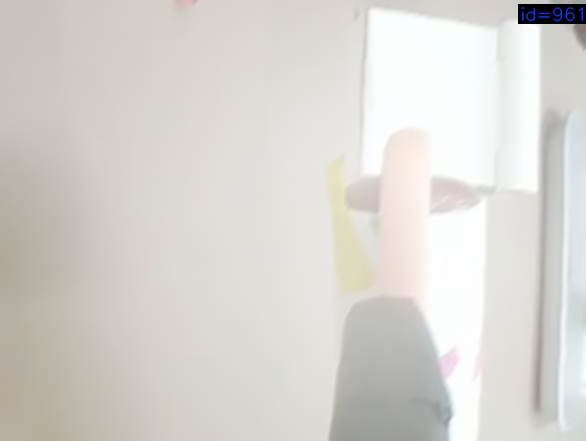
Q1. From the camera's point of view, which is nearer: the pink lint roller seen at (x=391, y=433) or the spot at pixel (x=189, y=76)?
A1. The pink lint roller seen at (x=391, y=433)

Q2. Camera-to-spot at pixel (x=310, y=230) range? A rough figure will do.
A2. 44 centimetres

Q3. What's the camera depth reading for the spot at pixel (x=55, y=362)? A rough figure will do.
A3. 28 centimetres

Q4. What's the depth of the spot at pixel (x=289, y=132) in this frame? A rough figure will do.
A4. 42 centimetres

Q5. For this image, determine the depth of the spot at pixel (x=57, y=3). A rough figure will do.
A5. 28 centimetres

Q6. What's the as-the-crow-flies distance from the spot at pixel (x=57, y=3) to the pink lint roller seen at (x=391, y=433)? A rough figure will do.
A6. 22 centimetres

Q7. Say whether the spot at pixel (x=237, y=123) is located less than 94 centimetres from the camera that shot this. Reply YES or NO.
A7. YES

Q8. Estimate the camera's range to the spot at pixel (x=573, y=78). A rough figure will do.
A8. 100 centimetres

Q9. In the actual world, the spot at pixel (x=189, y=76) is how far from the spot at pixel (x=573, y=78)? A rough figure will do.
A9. 78 centimetres

